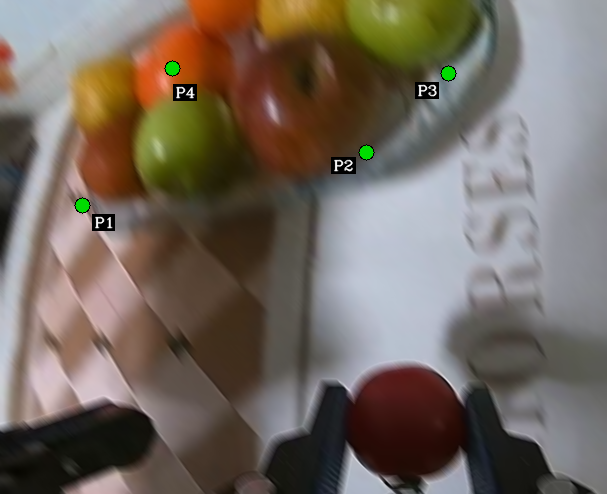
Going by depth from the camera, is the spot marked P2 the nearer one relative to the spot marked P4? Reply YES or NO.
YES
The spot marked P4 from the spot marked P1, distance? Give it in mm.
approx. 175 mm
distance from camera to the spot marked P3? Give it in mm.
approx. 198 mm
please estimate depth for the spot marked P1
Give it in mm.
approx. 376 mm
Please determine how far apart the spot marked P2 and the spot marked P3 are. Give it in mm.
approx. 55 mm
